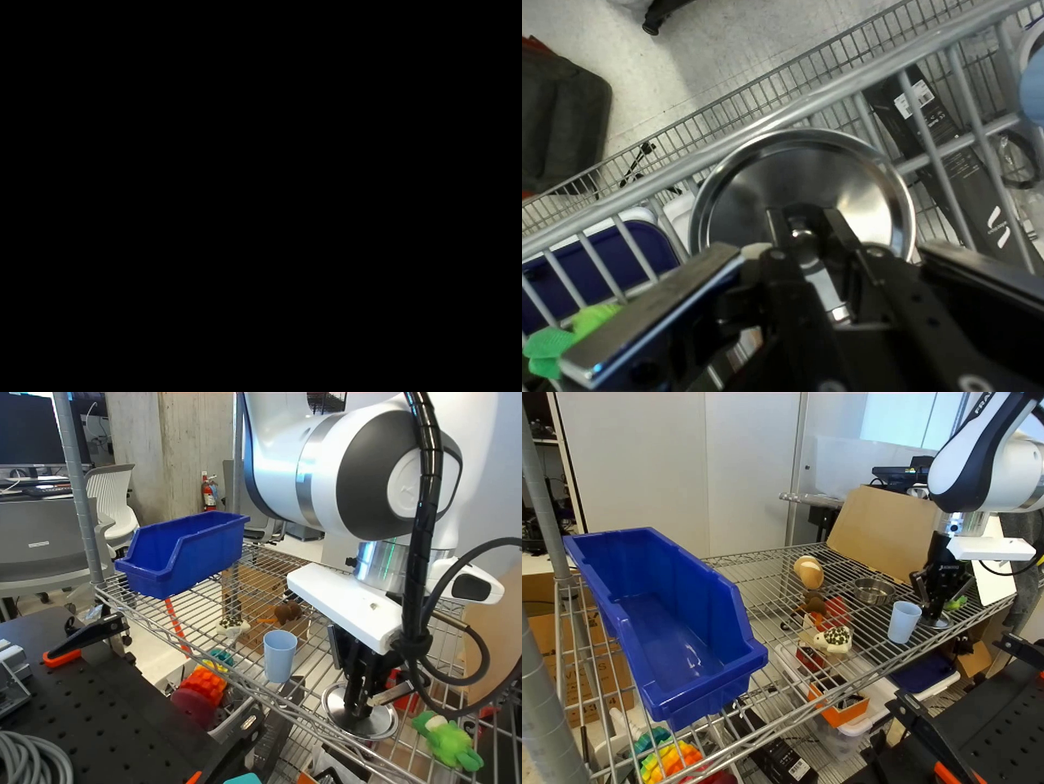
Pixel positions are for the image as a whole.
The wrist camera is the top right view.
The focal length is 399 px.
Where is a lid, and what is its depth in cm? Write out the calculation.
Position in the image: (802, 174)
Endpoints: (700, 188), (910, 194)
Size in pixels = √((910 − 700)² + (194 − 188)²) = 210 px
Actual size ≈ 8.7 cm
Depth = focal length × actual size / size in pixels = 399 × 8.7 / 210 = 16.5 cm
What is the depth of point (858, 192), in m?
0.170
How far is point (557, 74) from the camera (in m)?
0.770
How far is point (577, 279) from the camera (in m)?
0.637
